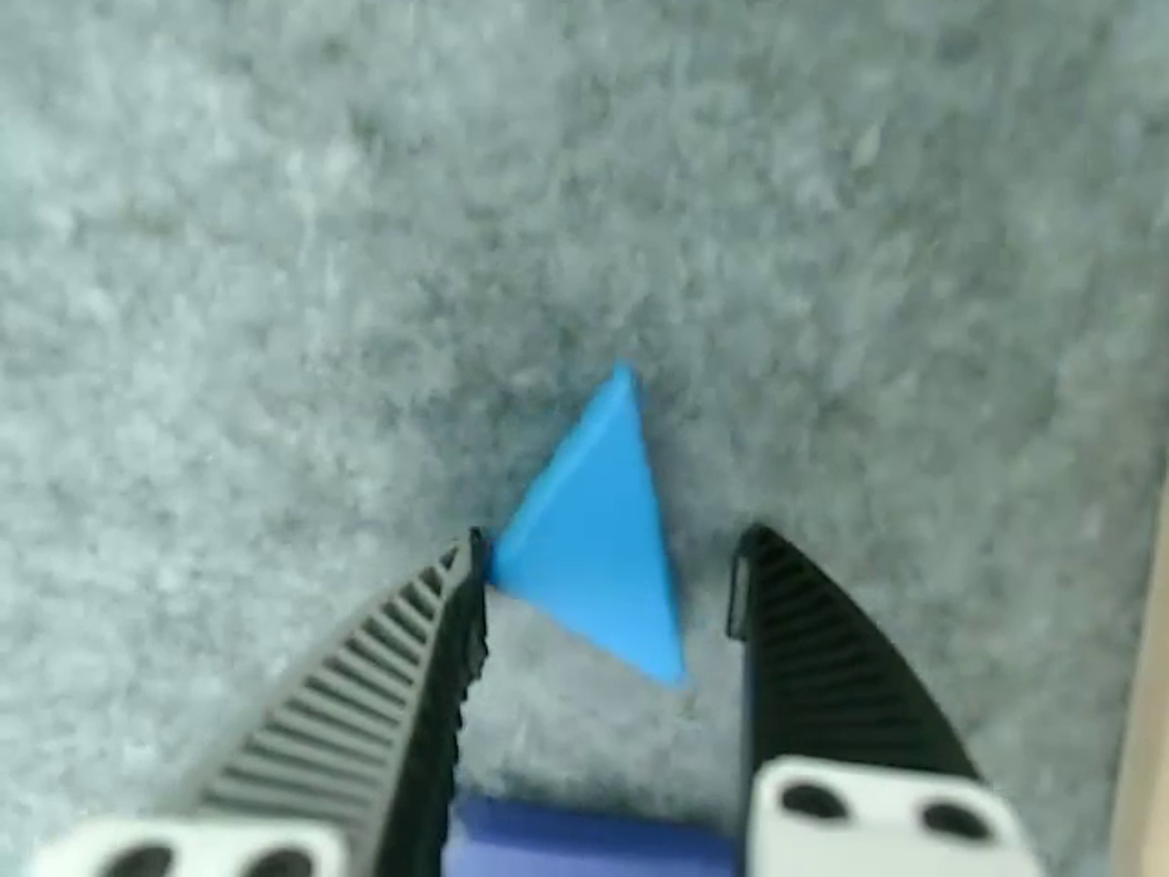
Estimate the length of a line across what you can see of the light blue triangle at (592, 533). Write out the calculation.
Physical size ≈ 2.5 cm
Opposite edges: (491, 553), (661, 521)
Size in pixels = √((661 − 491)² + (553 − 521)²) = 173 px
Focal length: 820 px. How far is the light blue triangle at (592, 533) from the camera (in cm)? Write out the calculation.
Depth = focal length × physical size / size in pixels = 820 × 2.5 / 173 = 11.8 cm
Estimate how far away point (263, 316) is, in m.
0.10
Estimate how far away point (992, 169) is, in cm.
10.3
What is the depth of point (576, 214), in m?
0.10
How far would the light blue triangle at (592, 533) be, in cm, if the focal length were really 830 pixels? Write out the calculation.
Depth = focal length × physical size / size in pixels = 830 × 2.5 / 173 = 12.0 cm
